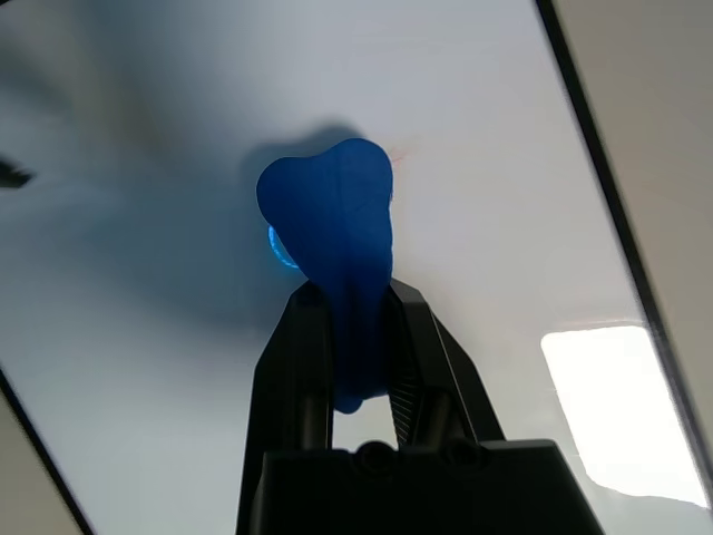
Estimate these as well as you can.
A straight line from the surface at (328, 386) to the surface at (42, 203) would be 12.8 centimetres long.
Of the blue eraser at pixel (331, 240) and the surface at (562, 197), the one farther from the camera is the surface at (562, 197).
Seen from the camera, the surface at (250, 165) lies at a depth of 14.7 centimetres.
Straight-line distance, the surface at (250, 165) to the blue eraser at pixel (331, 240): 4.5 centimetres.
Along the camera's viewing axis, the surface at (480, 153) is 14.9 centimetres out.
The distance of the surface at (91, 340) from the surface at (562, 197) is about 17.8 centimetres.
Seen from the camera, the surface at (42, 203) lies at a depth of 14.9 centimetres.
The surface at (596, 315) has a depth from the camera of 16.5 centimetres.
